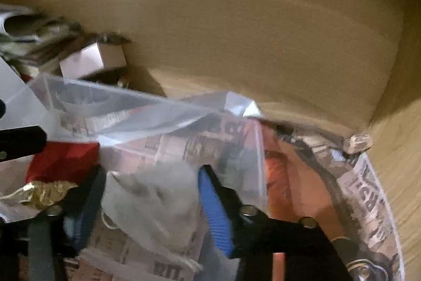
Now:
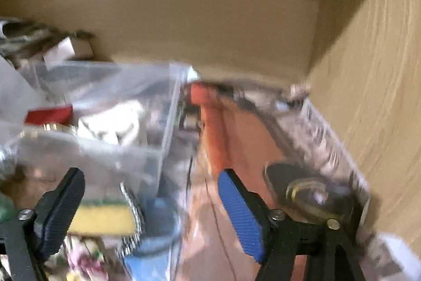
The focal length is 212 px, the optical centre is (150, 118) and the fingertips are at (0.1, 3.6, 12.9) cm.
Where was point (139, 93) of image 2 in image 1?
[184, 127]
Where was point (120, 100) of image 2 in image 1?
[162, 139]
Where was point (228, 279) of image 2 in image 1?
out of view
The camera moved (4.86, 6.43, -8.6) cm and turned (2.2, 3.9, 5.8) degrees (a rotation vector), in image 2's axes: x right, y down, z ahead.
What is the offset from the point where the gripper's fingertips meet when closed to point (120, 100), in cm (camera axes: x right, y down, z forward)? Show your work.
In image 1: (162, 139)
Lens distortion: small
Corrected for the turn = (162, 139) rotated by (-2.2, -3.9, -5.8) degrees = (150, 147)
Parallax in y = 147 - 100 = 47 px
Pixels from centre = 147 - 118 = 29 px
Depth = (focal length · move down - pixels from centre · move ahead) / parallax = (212 · 6.43 - 29 · (-8.6)) / 47 = (1363.16 - (-249.4)) / 47 = 1612.56 / 47 = 34.3 cm
Right of the camera = (x - centre x) · depth / focal length = (120 - 150) · 34.3 / 212 = -4.9 cm
Down from the camera = (y - centre y) · depth / focal length = (100 - 118) · 34.3 / 212 = -2.9 cm
Offset = (right, down, depth) - fingertips = (-4.9, -2.9, 34.3) - (0.1, 3.6, 12.9) = (-5.0, -6.5, 21.4) cm
Between the fingers? no
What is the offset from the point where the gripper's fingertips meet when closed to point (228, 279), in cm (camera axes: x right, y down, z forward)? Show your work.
In image 1: out of view, so can't triangulate
Depth ≈ 11.9 cm
Right of the camera ≈ 6.0 cm
Down from the camera ≈ 12.4 cm
Offset = (right, down, depth) - fingertips = (6.0, 12.4, 11.9) - (0.1, 3.6, 12.9) = (5.9, 8.8, -1.0) cm
Between the fingers? no
